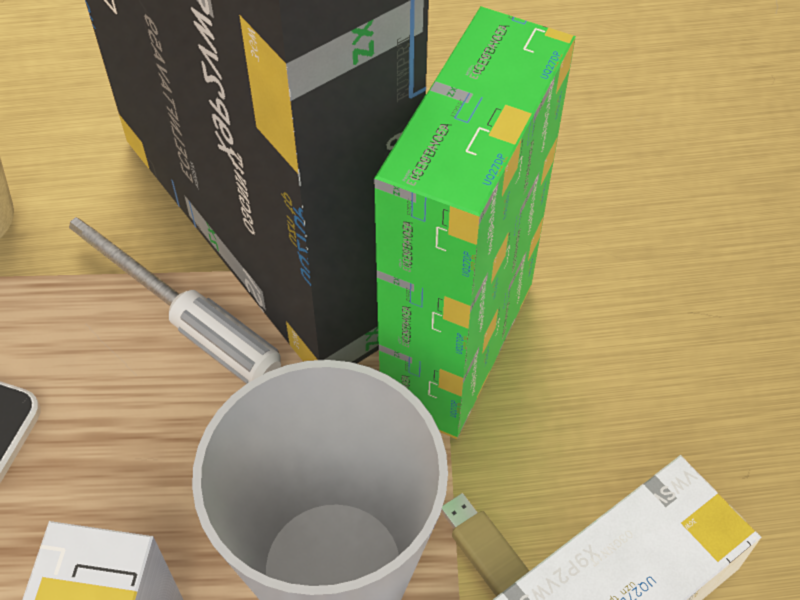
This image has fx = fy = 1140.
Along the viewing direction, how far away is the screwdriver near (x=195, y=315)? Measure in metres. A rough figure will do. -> The depth is 0.54 m.
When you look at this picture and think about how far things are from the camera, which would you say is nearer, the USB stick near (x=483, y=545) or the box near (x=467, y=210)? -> The box is nearer.
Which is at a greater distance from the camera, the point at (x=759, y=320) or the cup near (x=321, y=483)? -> I think the point at (x=759, y=320).
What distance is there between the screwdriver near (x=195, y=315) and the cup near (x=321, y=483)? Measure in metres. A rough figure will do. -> approx 0.11 m
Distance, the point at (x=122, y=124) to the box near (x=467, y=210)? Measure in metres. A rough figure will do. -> About 0.29 m apart.
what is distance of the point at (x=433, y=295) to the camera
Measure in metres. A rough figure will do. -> Maybe 0.43 m.
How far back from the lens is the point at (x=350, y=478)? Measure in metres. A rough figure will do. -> It's roughly 0.48 m from the lens.
